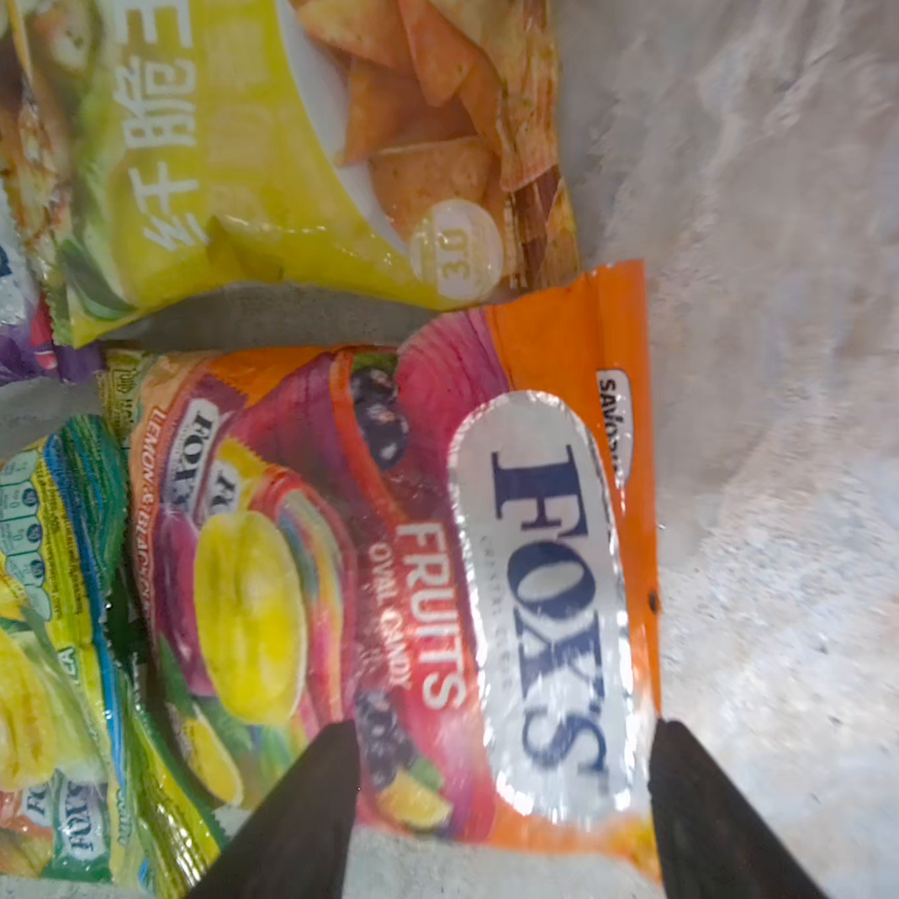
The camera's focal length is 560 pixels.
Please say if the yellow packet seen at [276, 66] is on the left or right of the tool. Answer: left
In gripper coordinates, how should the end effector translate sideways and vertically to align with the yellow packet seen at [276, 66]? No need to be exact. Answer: left: 0.04 m, then up: 0.10 m
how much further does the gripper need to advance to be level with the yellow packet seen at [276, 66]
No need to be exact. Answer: approx. 0.07 m
